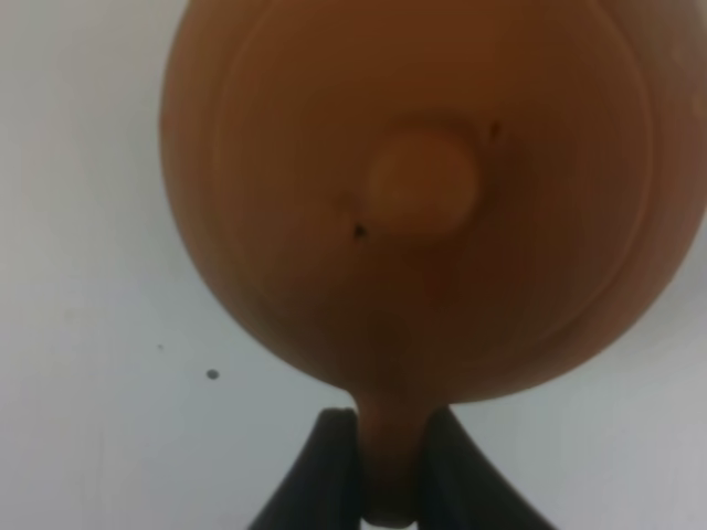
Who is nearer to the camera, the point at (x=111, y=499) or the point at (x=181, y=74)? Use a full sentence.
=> Between the point at (x=111, y=499) and the point at (x=181, y=74), the one that comes first in depth is the point at (x=181, y=74).
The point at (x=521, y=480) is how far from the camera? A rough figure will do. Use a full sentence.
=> The estimated depth of the point at (x=521, y=480) from the camera is 170 mm.
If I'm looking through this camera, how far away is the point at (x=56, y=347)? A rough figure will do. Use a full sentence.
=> The distance from the camera to the point at (x=56, y=347) is 185 mm.
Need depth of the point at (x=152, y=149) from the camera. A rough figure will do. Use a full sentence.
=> Along the camera's viewing axis, the point at (x=152, y=149) is 164 mm out.
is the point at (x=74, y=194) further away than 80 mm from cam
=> Yes.
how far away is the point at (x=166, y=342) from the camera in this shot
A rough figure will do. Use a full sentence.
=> From where the picture was taken, the point at (x=166, y=342) is about 179 mm away.
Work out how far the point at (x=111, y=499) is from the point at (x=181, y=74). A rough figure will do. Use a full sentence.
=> The 3D distance between the point at (x=111, y=499) and the point at (x=181, y=74) comes to 124 mm.
